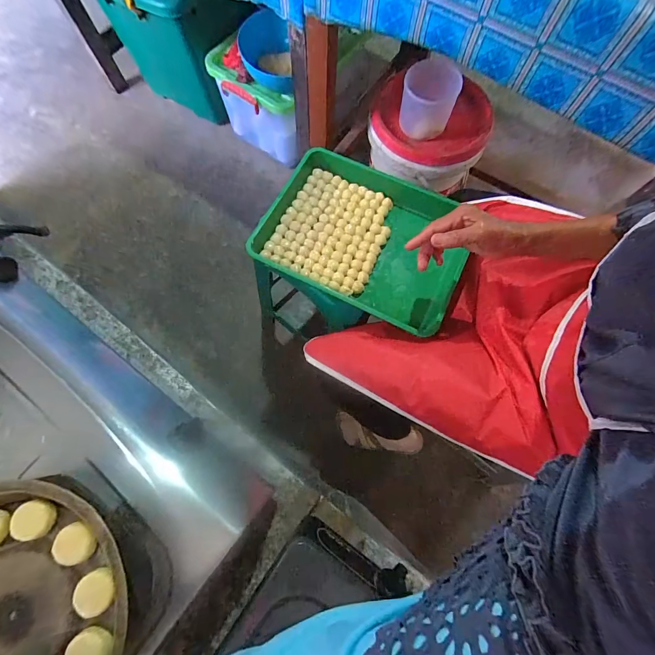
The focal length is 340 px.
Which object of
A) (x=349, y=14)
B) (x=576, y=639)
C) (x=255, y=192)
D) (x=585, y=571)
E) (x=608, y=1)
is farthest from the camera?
(x=255, y=192)

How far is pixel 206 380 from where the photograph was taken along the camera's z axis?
1022 millimetres

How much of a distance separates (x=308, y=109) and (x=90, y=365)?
2.831 feet

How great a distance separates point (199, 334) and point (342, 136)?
0.78 metres

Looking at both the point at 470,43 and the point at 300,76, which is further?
the point at 300,76

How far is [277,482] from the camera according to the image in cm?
51.6

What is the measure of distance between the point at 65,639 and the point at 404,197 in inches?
30.30

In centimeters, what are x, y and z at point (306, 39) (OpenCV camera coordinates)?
(-4.4, -60.8, 71.2)

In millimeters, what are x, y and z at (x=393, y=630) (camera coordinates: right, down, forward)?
(37, 172, 192)

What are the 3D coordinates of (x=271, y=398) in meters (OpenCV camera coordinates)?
(-0.169, 0.214, 1.023)

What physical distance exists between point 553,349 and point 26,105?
194.6cm

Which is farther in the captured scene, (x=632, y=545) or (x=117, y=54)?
(x=117, y=54)

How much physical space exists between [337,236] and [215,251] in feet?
2.13

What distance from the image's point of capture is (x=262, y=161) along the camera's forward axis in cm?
122.8

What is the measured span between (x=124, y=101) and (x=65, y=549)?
5.260 feet

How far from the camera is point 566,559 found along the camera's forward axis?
16.8 centimetres

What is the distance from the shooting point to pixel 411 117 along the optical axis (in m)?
0.78

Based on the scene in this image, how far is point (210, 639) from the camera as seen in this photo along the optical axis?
0.46m

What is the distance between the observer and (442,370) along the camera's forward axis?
49.5cm

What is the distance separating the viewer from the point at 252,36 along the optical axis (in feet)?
2.95

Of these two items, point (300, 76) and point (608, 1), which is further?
point (300, 76)

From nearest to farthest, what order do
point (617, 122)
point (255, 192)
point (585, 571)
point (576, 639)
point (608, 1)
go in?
point (576, 639) < point (585, 571) < point (608, 1) < point (617, 122) < point (255, 192)

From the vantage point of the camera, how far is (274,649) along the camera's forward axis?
0.24 meters
